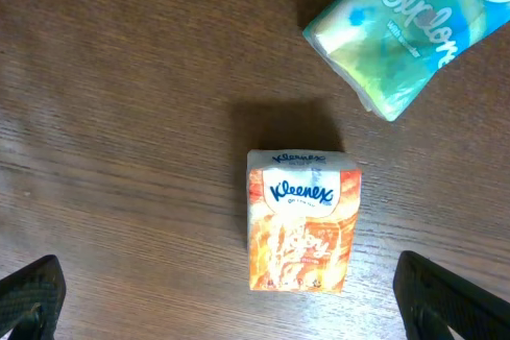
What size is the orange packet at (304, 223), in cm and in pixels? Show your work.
Real size ≈ 7.4 cm
Opposite edges: (304, 150), (304, 290)
Apparent size = 290 - 150 = 140 px
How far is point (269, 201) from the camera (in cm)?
16.0
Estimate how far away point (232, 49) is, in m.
0.162
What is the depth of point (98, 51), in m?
0.164
